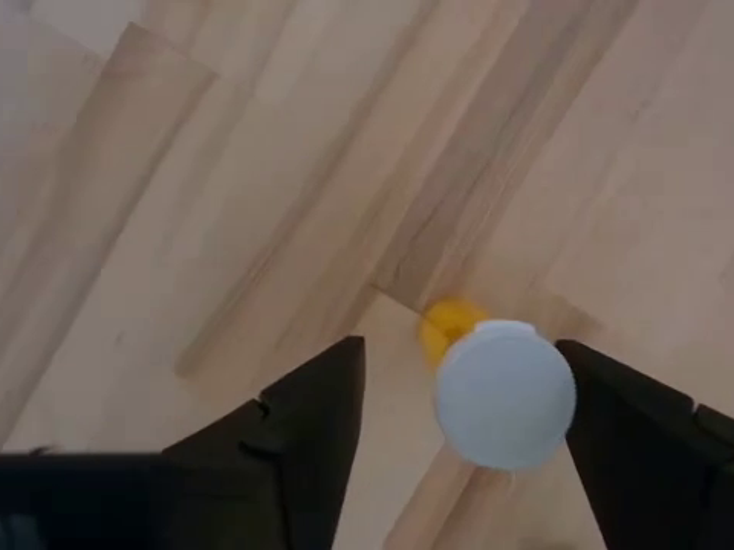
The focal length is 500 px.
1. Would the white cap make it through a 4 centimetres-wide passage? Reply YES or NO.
YES
